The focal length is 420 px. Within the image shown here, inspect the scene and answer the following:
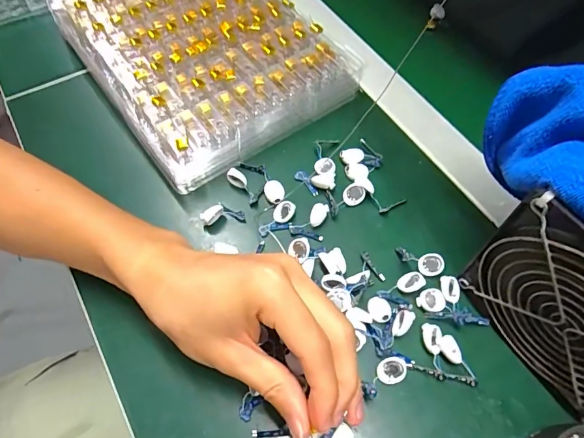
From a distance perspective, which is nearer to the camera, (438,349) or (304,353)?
(304,353)

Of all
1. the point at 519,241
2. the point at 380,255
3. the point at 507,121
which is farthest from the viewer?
the point at 380,255

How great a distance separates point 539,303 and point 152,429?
0.243 meters

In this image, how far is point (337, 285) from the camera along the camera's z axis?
0.296m

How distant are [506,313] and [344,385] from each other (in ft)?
0.398

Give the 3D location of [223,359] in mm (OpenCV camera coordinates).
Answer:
(-38, 78, 234)

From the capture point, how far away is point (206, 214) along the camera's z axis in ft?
1.062

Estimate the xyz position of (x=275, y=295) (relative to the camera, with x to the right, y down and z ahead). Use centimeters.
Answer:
(-0.8, 3.8, 21.2)

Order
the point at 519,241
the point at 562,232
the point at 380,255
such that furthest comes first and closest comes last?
the point at 380,255
the point at 519,241
the point at 562,232

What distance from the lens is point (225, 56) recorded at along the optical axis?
379mm

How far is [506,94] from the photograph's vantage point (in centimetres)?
24.7

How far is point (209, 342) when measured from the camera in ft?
0.774

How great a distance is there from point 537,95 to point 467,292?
0.458 feet

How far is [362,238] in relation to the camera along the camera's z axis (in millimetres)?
326

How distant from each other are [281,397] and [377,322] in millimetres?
93

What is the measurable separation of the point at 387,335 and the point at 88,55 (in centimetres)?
35.8

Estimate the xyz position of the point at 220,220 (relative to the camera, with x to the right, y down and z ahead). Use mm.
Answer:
(-57, 1, 340)

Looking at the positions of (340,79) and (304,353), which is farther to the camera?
(340,79)

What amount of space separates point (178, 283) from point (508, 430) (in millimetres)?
220

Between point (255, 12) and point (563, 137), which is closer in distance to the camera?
point (563, 137)

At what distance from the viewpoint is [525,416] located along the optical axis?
0.264 m

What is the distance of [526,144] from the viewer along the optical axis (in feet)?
0.804

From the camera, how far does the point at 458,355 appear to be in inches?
11.09
